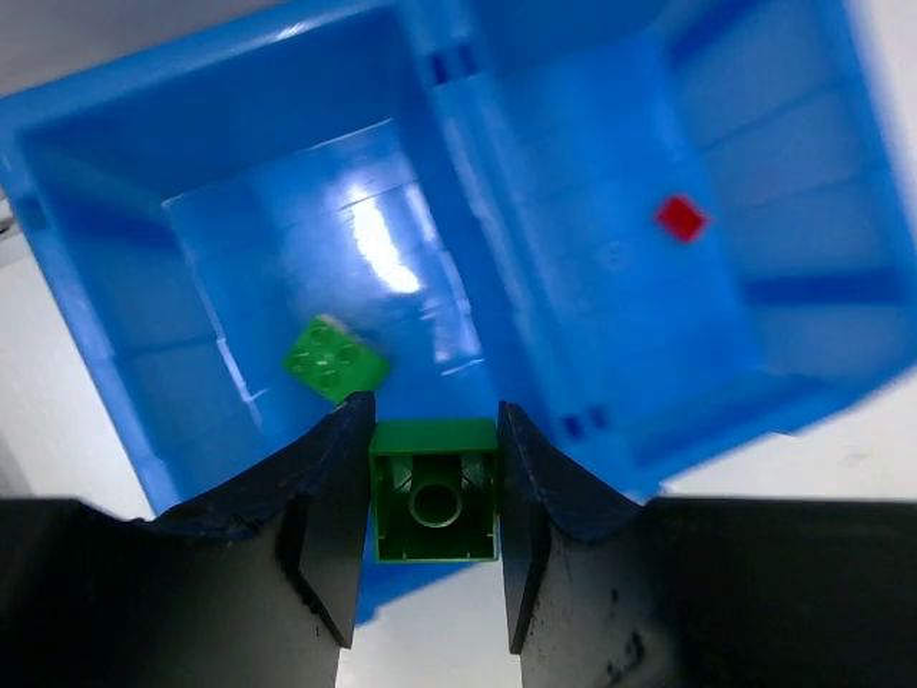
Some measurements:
I want the one farther from the camera, the loose green brick near x=333, y=360 or the bright blue plastic bin near x=86, y=188.
the loose green brick
How wide should I open the fingers to get around the loose green brick near x=333, y=360?
1.7 inches
How far does the small green plastic brick near x=433, y=502 lie from the point of view of this shot?
5.2 inches
how far apart the small green plastic brick near x=433, y=502 and the bright blue plastic bin near x=86, y=188
7.0 inches
